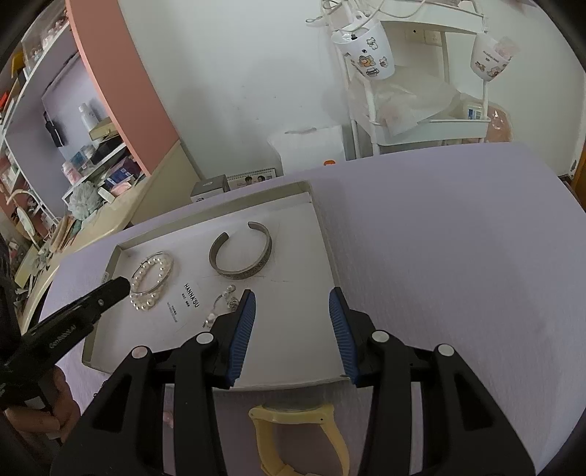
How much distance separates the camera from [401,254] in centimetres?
17.6

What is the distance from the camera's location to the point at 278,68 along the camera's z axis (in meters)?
0.535

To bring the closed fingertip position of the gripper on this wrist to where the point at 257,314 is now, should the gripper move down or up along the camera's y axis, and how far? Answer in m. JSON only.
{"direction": "down", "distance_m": 0.025}

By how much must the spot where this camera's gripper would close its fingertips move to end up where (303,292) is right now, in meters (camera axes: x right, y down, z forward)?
(0.007, 0.006, 0.047)

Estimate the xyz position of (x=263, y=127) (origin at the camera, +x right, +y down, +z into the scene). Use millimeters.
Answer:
(-98, -368, 687)

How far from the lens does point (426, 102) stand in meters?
0.322

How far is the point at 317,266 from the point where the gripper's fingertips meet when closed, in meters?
0.062

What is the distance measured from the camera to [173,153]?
62.3 cm

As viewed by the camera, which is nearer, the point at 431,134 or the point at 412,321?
the point at 412,321

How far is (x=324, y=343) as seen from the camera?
0.474 feet

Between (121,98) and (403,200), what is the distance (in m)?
0.665

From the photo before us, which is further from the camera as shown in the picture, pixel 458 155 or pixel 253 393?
pixel 458 155

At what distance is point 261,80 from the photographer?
56.3 cm

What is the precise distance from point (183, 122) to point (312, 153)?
1.489 feet

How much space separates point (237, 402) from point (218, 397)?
16 mm

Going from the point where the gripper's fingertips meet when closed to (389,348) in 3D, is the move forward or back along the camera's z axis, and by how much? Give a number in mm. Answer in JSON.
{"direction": "back", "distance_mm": 58}

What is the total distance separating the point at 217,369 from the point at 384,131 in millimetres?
498

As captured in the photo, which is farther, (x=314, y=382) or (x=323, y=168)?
(x=323, y=168)

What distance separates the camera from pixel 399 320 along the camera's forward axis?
0.142 metres

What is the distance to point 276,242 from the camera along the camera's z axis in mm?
216

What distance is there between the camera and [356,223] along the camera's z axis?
20.9cm

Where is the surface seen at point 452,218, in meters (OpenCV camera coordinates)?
(0.158, -0.019, 0.181)

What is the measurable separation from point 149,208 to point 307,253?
0.483 metres

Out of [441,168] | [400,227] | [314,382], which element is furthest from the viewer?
[441,168]

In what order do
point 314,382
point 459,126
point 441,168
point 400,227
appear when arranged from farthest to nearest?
1. point 459,126
2. point 441,168
3. point 400,227
4. point 314,382

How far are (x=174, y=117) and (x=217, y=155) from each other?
21.7 centimetres

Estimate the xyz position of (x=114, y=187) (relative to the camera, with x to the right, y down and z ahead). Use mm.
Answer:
(-515, -146, 492)
